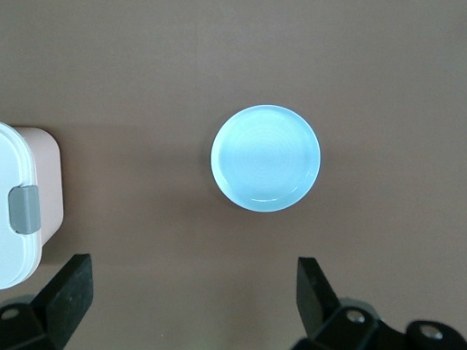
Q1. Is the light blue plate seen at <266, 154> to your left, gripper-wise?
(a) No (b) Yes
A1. a

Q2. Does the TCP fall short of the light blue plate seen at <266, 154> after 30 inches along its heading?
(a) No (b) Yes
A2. a

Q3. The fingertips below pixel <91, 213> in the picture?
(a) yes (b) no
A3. a

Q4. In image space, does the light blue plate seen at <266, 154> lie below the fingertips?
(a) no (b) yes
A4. a

